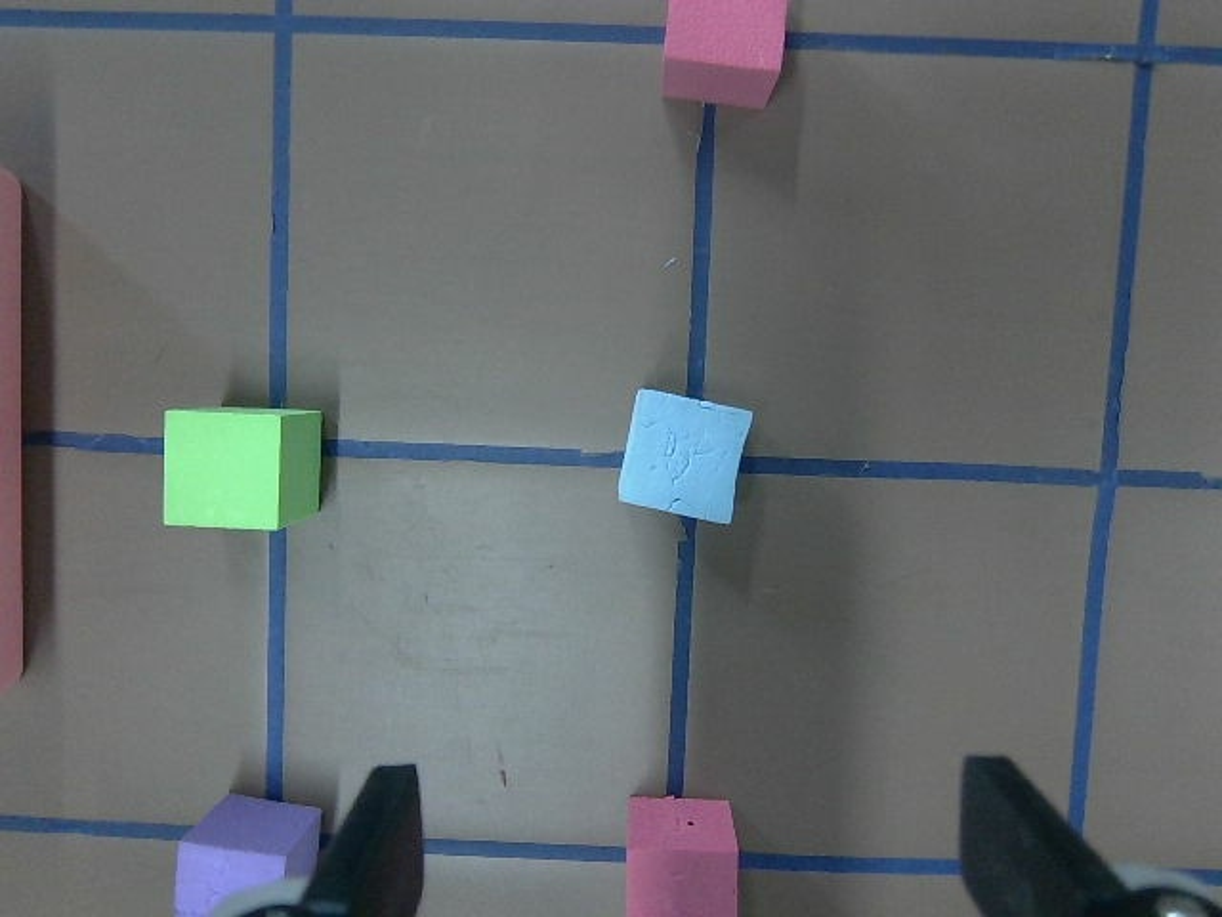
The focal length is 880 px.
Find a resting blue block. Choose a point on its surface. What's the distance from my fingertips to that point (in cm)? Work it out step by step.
Where the fingertips would meet: pixel (684, 778), depth ≈ 16.0 cm
Resting blue block: pixel (684, 440), depth ≈ 46.0 cm
Ahead = object depth − fingertip depth = 46.0 − 16.0 = 30.0 cm
Right of the fingertips ≈ 2.2 cm
Down from the fingertips ≈ -6.7 cm
Distance = √(ahead² + right² + down²) = √(30.0² + 2.2² + (-6.7)²) = 30.8 cm
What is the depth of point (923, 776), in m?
0.53
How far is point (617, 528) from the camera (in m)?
0.52
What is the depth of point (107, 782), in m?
0.54
